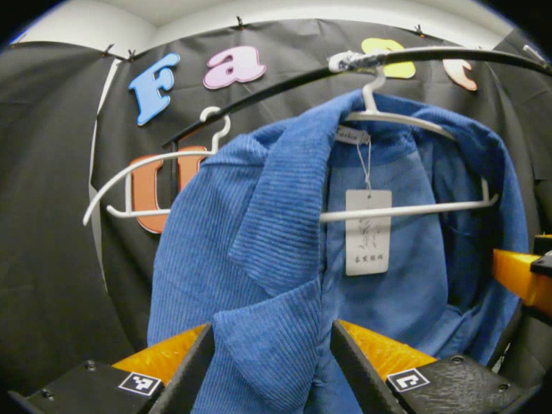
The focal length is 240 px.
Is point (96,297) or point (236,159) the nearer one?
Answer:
point (236,159)
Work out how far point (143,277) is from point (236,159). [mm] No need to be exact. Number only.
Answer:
712
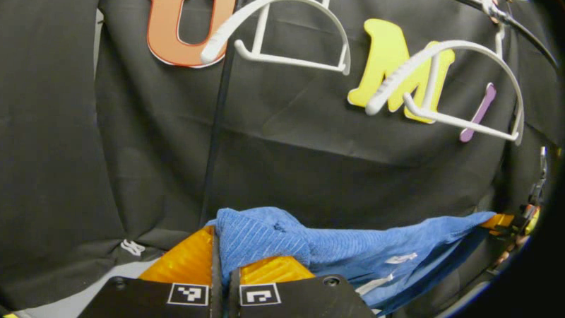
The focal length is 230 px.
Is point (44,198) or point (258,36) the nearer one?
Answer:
point (258,36)
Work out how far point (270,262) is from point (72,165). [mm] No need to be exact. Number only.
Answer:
779
